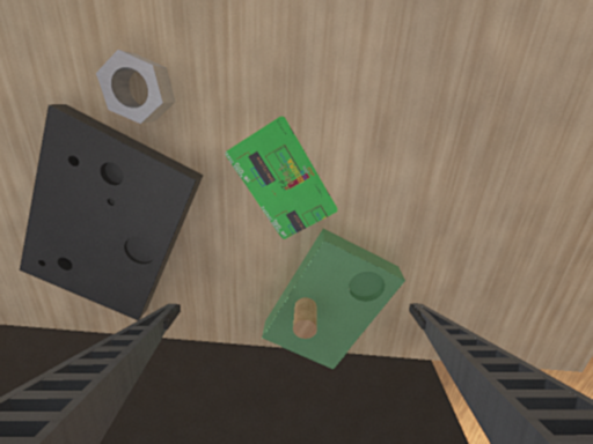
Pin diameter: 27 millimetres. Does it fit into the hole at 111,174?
no
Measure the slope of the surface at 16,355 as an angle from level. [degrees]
90
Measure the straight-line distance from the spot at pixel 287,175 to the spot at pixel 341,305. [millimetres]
118
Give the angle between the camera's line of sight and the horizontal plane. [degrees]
67
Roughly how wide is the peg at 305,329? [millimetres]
18
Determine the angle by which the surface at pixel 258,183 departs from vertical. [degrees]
90
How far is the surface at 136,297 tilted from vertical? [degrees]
90
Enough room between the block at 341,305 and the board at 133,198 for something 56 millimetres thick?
yes
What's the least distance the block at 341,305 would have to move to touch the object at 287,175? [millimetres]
7
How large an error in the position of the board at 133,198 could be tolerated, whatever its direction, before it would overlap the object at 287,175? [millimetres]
24
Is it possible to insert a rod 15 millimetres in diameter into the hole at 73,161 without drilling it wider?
no
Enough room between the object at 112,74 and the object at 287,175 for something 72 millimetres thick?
no
